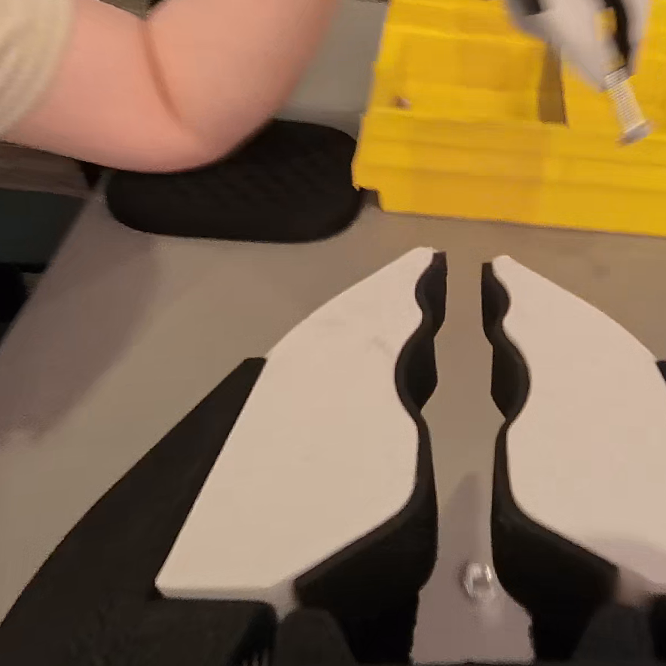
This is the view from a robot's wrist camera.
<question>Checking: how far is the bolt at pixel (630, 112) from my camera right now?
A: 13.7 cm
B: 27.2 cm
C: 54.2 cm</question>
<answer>B</answer>
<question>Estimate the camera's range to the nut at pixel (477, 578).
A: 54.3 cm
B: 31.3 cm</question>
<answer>B</answer>
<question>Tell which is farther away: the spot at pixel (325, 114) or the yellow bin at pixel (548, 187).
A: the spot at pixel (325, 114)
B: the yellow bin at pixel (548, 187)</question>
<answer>A</answer>
